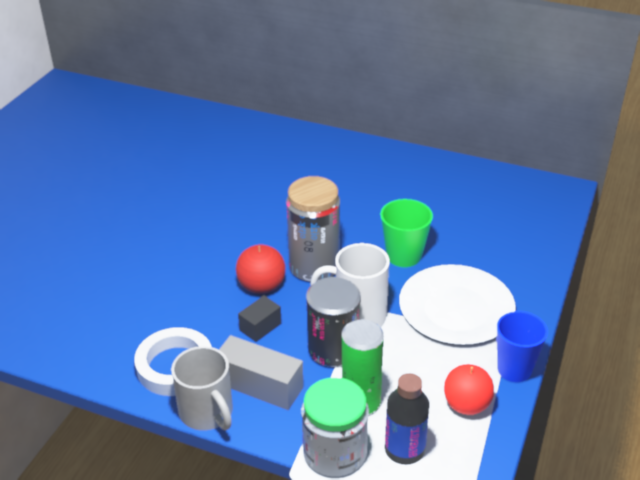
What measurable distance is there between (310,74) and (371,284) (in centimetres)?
59.1

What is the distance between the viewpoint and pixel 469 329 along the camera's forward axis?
1313mm

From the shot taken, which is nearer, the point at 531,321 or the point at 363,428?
the point at 363,428

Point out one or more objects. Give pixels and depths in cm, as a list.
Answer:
- jar (335, 427): 105.9 cm

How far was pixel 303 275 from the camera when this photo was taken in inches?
54.84

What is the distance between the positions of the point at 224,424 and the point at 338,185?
1.942 feet

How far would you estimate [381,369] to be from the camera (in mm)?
1156

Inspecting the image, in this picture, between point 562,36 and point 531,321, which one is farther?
point 562,36

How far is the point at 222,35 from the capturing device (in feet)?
5.657

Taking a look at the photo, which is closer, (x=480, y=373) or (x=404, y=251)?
(x=480, y=373)

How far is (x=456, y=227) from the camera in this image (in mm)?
1507

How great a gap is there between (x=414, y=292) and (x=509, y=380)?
20.6cm

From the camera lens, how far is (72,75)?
1.920 metres

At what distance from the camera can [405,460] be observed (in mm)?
1127

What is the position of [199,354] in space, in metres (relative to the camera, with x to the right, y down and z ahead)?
(-0.159, 0.151, 1.189)

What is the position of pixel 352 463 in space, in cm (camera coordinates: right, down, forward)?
(4.0, 27.5, 110.7)

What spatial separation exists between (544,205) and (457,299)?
30.1cm

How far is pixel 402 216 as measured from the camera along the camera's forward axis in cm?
144.1
